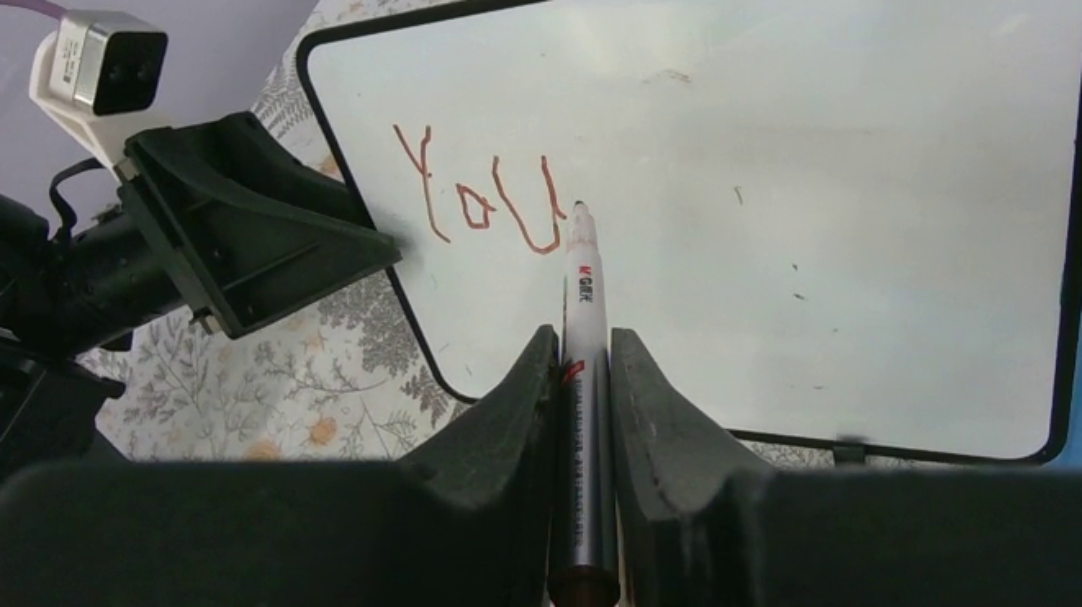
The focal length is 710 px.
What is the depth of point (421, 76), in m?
0.29
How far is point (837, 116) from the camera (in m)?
0.23
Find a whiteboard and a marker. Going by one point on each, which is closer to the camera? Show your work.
Whiteboard: pixel (801, 112), depth ≈ 23.6 cm
Marker: pixel (583, 560), depth ≈ 9.0 cm
Comparison: 9.0 < 23.6
Closer: marker
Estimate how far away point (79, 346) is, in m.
0.36
